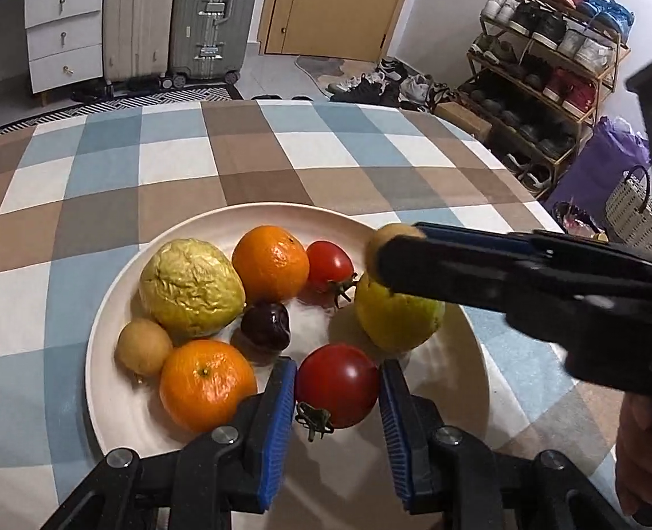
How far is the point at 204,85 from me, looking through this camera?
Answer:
139.9 centimetres
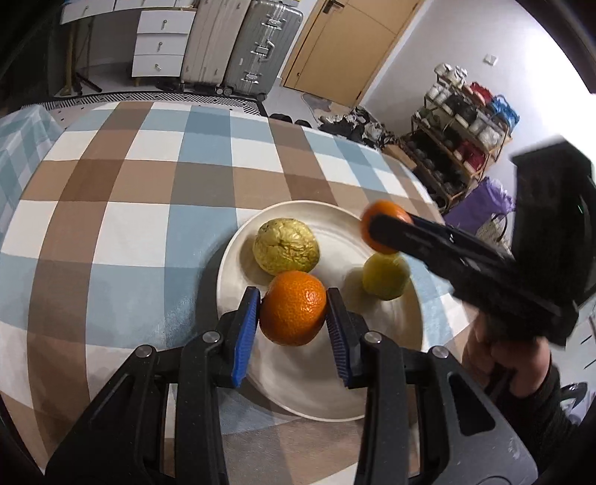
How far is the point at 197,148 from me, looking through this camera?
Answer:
24.8 centimetres
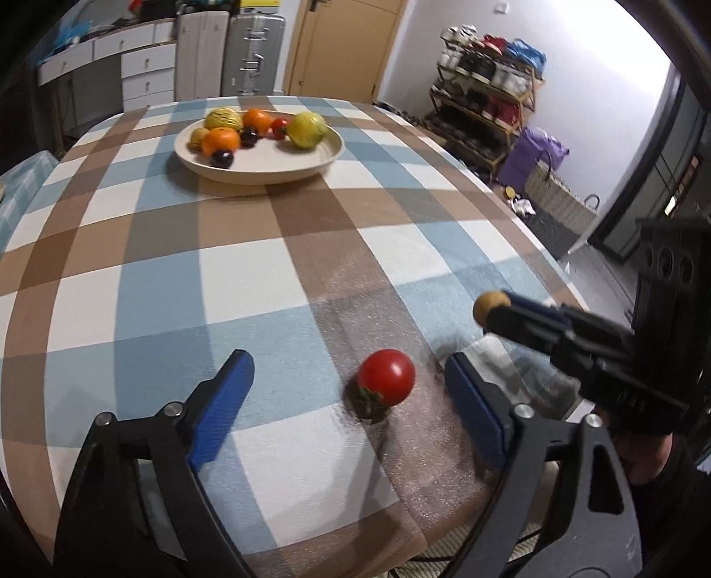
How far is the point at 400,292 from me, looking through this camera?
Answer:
20.1 centimetres
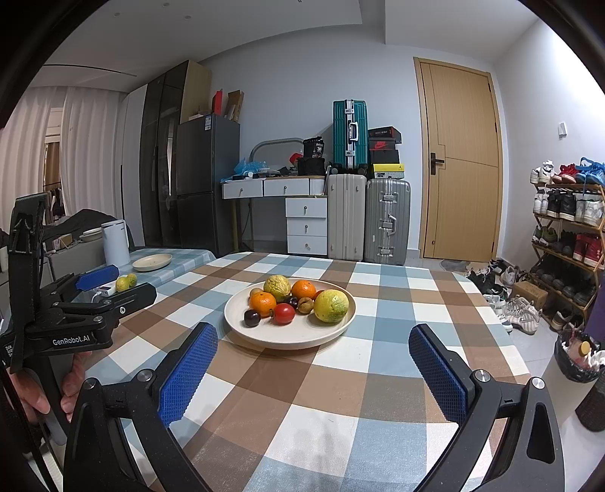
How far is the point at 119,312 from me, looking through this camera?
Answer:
12.6 centimetres
